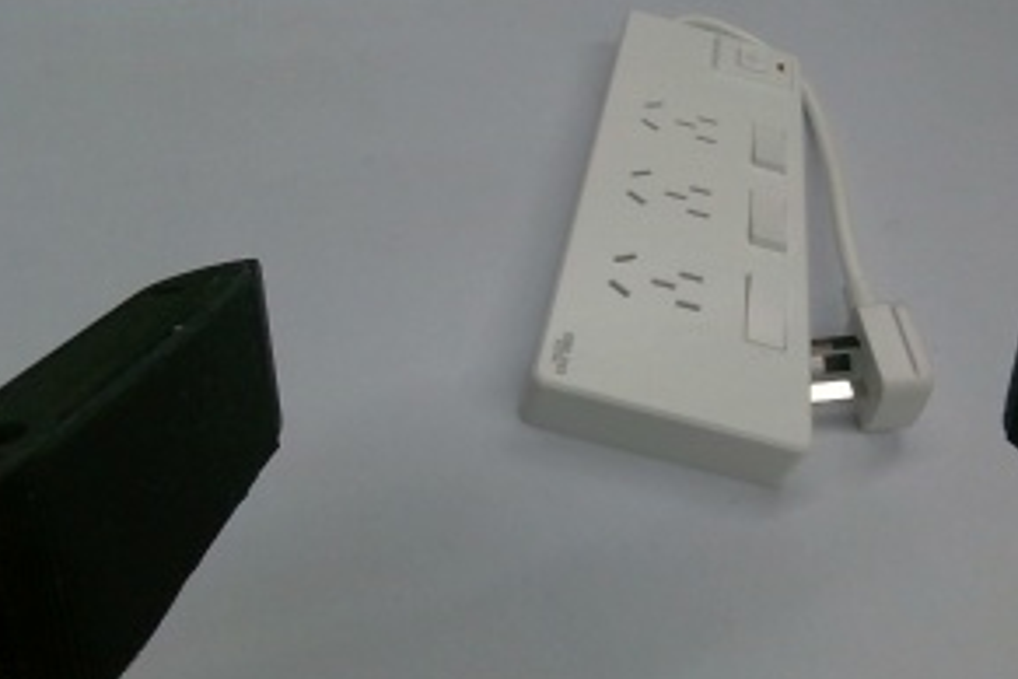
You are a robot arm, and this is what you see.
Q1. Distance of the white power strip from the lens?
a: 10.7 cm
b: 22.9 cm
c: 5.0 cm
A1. b

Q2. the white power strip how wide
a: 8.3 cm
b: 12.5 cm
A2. a

